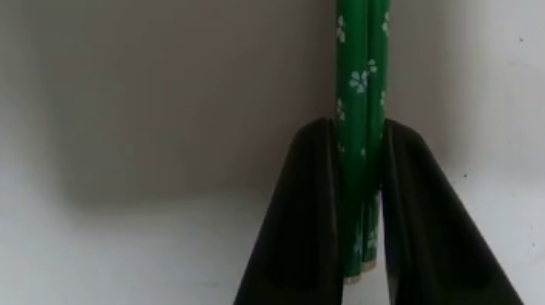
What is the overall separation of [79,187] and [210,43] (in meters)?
0.05

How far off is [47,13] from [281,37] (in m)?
0.06

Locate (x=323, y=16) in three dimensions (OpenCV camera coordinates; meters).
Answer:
(0.013, -0.034, 0.126)

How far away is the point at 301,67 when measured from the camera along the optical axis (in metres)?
0.13

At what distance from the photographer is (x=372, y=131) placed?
11.8 centimetres

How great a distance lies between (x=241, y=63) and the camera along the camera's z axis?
0.419ft

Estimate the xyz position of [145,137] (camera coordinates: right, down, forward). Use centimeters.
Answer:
(-3.2, -0.4, 13.3)

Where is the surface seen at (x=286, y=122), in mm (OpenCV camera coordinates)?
(4, -8, 134)

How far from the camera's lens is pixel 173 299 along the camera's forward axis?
149 millimetres

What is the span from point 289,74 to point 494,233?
0.08 meters

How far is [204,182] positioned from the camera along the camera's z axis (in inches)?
5.47

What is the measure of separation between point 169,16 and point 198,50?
10 mm

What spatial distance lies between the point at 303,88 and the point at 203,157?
32 millimetres

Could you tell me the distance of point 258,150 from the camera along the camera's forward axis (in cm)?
13.7

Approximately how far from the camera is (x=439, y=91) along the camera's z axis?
0.13m

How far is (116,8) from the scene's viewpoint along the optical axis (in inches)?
4.78

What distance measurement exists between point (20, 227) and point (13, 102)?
0.03 meters

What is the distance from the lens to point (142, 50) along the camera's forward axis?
125 millimetres
